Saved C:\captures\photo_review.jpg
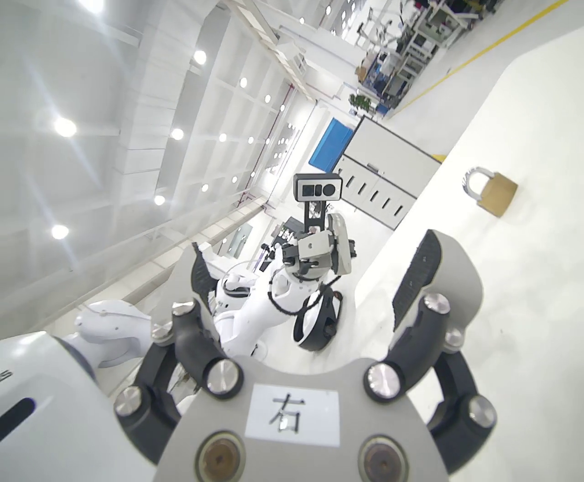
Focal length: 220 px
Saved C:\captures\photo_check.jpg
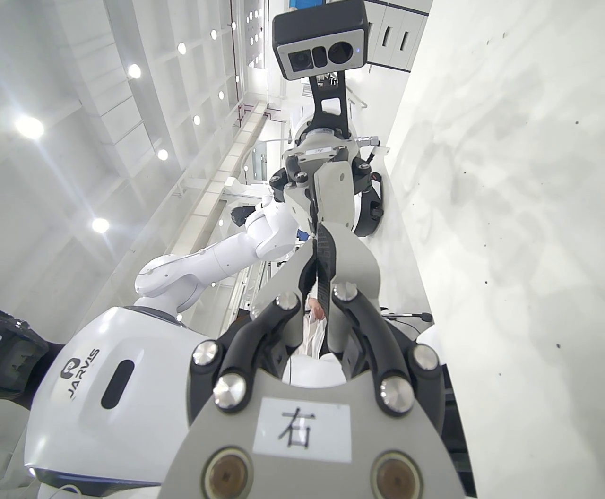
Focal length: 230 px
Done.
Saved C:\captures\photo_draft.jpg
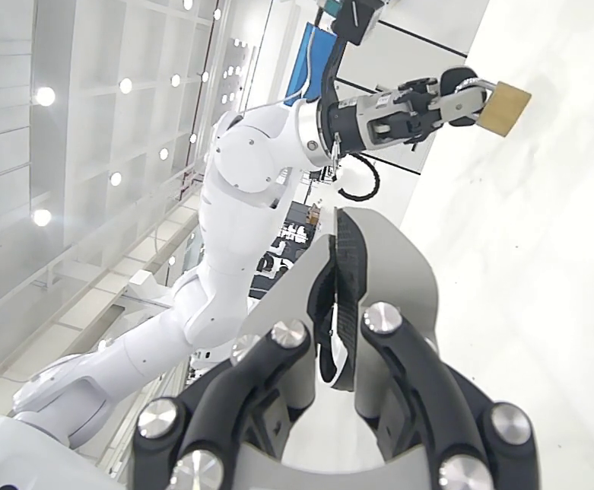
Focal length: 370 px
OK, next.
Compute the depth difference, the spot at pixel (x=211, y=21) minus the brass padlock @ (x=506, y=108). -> 5.79 meters
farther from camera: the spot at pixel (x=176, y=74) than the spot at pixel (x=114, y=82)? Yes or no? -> yes
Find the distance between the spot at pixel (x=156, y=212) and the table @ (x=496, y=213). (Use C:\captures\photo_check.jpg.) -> 4.94 meters
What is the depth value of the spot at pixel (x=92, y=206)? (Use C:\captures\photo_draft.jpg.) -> 4.90 meters
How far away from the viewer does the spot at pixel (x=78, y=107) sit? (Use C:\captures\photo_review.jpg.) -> 2.33 meters
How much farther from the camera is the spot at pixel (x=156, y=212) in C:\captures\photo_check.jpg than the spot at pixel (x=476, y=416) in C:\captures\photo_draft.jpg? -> 4.01 meters
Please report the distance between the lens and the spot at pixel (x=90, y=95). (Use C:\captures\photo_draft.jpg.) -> 4.21 meters
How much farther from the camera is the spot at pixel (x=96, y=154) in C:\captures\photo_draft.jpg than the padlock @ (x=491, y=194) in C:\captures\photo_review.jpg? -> 4.38 meters
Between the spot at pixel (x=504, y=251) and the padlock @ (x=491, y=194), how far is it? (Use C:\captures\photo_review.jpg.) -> 0.07 meters
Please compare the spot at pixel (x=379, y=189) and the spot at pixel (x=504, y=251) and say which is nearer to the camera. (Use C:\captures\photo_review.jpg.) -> the spot at pixel (x=504, y=251)
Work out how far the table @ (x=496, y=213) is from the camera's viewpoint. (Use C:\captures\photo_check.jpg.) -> 0.19 meters
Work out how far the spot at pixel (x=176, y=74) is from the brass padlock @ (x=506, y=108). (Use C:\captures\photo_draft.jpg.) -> 6.36 meters
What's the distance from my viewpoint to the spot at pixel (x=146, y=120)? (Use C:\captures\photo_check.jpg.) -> 3.61 meters
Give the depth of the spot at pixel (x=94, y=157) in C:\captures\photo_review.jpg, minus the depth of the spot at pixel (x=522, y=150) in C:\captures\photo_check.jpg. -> 2.63 meters
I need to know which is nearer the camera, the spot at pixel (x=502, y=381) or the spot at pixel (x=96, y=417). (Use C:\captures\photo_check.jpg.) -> the spot at pixel (x=502, y=381)
